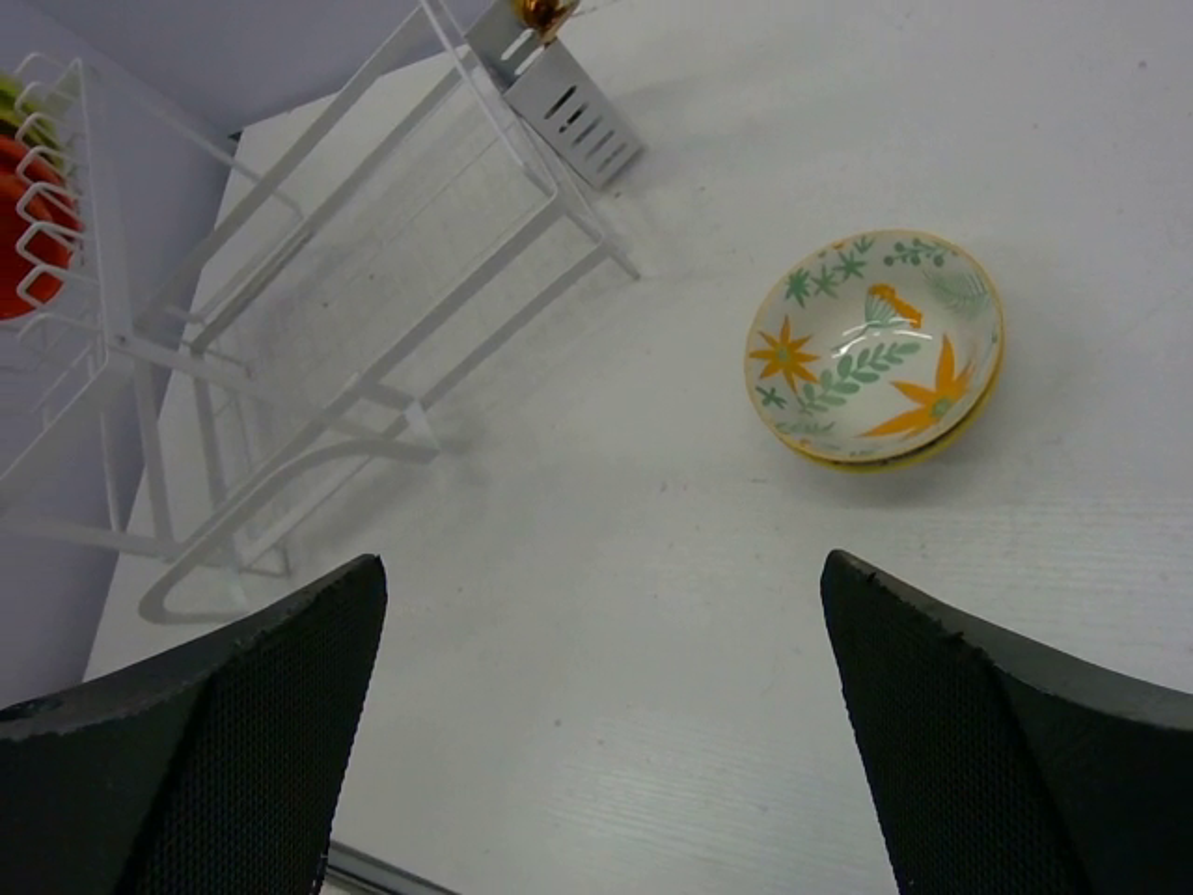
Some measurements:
For a two-finger grasp, how wide is the bowl at pixel x=877, y=340?
~11.8 cm.
Kindly provide the distance between the bowl at pixel x=877, y=340 and the rack at pixel x=440, y=222.
~40.5 cm.
Could you estimate how far the rack at pixel x=440, y=222 is from the camera?
~63.4 cm.
